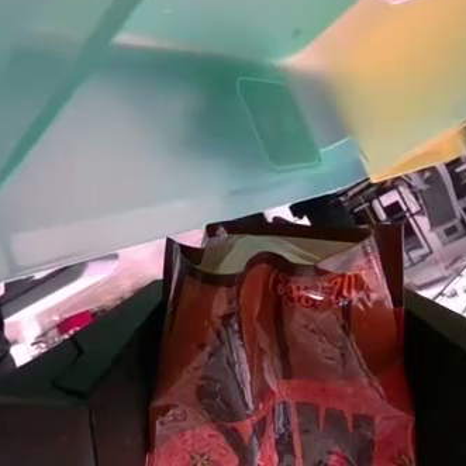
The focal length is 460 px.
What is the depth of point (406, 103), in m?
0.22
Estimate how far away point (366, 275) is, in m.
0.08
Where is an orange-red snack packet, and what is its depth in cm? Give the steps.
Position in the image: (282, 345)
Edges: (161, 348), (399, 346)
Apparent size = √((399 - 161)² + (348 - 346)²) = 238 px
Actual size ≈ 4.2 cm
Distance from the camera = focal length × actual size / apparent size = 460 × 4.2 / 238 = 8.1 cm
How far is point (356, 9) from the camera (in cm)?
20.6
